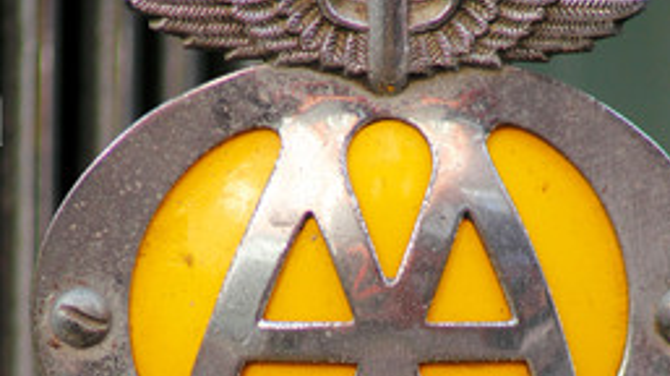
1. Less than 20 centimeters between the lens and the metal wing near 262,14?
no
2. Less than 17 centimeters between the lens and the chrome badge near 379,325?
no
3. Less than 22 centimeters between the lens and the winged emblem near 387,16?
no
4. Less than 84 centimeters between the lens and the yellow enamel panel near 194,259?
yes
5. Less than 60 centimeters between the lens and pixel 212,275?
yes
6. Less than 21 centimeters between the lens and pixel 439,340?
no
